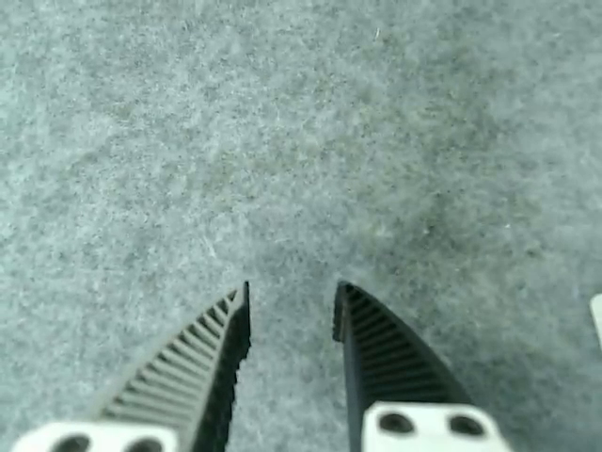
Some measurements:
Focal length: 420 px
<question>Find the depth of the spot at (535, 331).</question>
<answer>about 5.4 inches</answer>
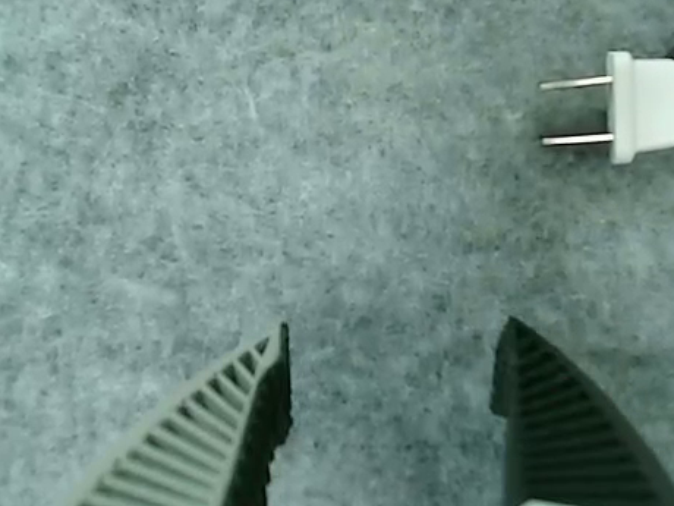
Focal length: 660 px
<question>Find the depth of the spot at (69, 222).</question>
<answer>about 5.9 inches</answer>
